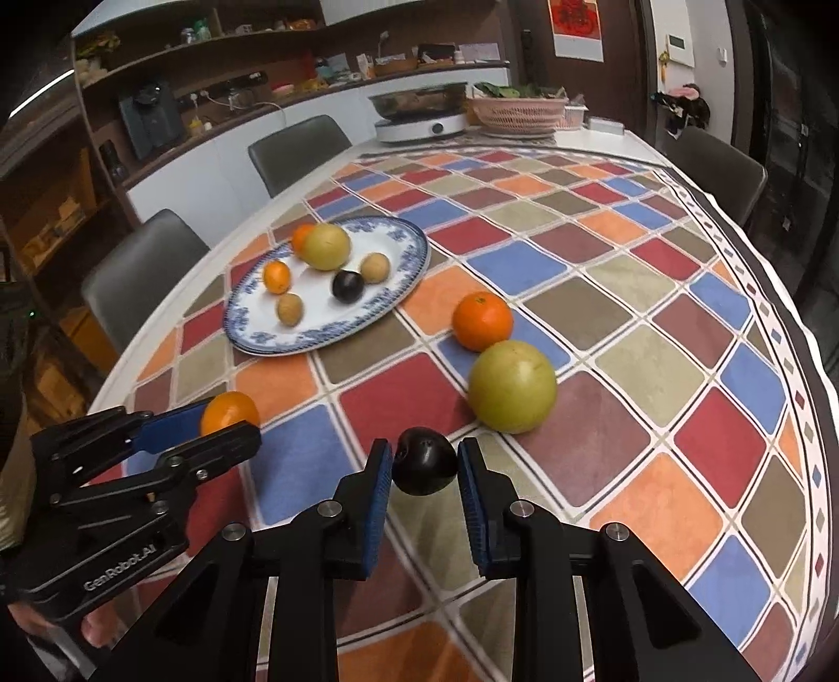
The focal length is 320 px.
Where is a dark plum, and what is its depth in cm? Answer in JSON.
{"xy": [425, 460], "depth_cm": 11.5}
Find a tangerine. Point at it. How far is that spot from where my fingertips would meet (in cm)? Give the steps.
Where the fingertips would meet: pixel (427, 450), depth ≈ 12.9 cm
Tangerine: pixel (483, 321), depth ≈ 19.5 cm
Forward = object depth − fingertip depth = 19.5 − 12.9 = 6.6 cm
Right of the fingertips ≈ 3.5 cm
Down from the fingertips ≈ -6.1 cm
Distance = √(forward² + right² + down²) = √(6.6² + 3.5² + (-6.1)²) = 9.6 cm
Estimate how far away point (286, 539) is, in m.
0.068
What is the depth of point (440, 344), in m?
0.224
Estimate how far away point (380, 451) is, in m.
0.109
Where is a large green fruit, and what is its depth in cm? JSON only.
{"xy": [513, 386], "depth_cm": 15.0}
